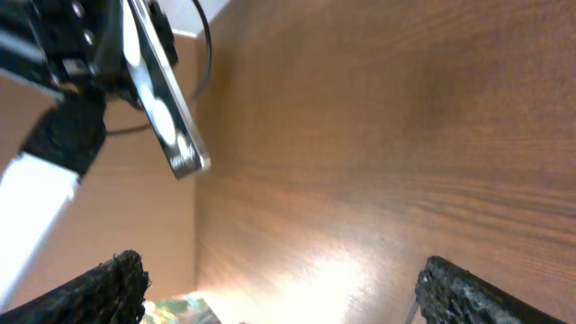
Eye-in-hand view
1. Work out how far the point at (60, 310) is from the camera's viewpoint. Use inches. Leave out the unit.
2.4
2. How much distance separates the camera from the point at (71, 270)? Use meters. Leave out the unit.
0.730
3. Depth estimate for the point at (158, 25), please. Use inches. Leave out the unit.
10.7
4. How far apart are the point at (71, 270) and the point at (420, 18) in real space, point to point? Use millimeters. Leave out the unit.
909
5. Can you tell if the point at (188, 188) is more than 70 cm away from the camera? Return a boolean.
true
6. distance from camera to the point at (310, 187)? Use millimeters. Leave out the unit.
439
